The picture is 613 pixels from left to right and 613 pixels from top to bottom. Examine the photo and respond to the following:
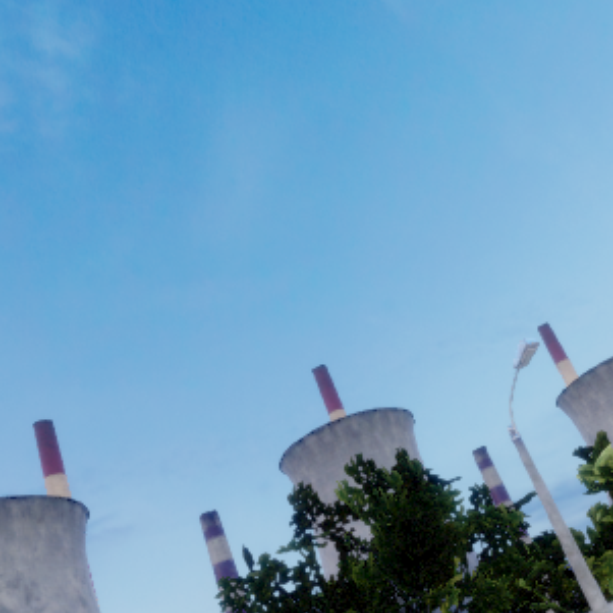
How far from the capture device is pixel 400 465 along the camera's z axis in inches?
778

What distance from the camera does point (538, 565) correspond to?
59.5ft

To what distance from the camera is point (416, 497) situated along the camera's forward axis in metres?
16.2

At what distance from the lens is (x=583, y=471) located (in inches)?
831

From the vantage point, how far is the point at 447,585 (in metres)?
16.8

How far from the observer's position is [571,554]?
48.4ft

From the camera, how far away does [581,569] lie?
47.6ft

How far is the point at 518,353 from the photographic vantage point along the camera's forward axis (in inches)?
627
